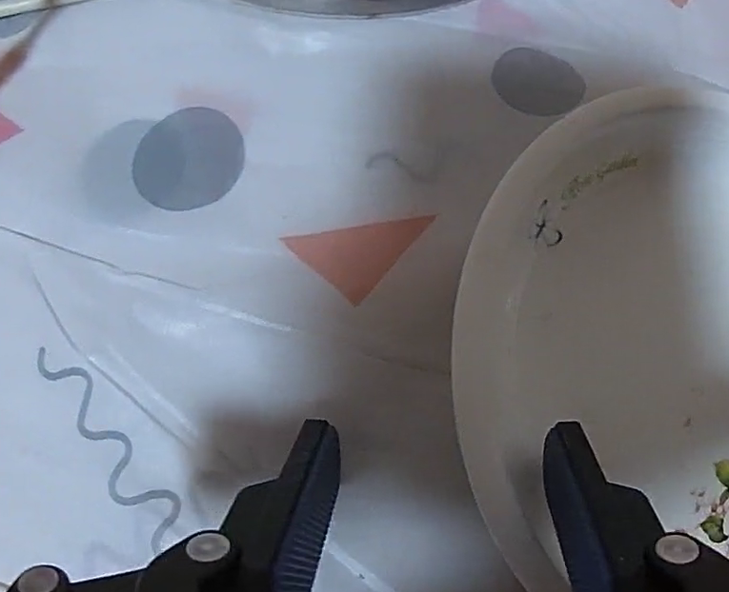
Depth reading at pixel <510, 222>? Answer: 0.123 m, roughly.
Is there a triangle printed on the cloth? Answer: Yes, there is.
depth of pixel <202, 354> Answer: Around 0.130 m.
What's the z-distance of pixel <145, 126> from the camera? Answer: Looks like 0.146 m.
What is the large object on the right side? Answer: It is a white plate with a floral design.
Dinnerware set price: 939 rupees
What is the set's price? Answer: 939 rupees
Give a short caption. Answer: Gripper above a plate on a patterned tablecloth
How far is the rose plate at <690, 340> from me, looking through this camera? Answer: I'd estimate 0.135 m.
